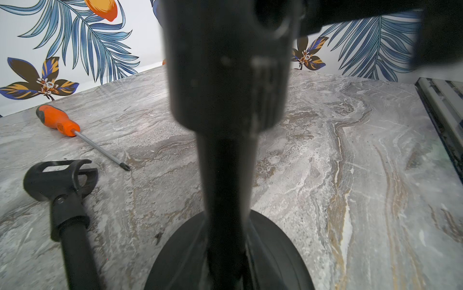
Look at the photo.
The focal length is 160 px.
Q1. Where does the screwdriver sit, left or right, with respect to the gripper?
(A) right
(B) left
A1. B

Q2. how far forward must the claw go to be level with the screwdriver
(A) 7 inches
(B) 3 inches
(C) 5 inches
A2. A

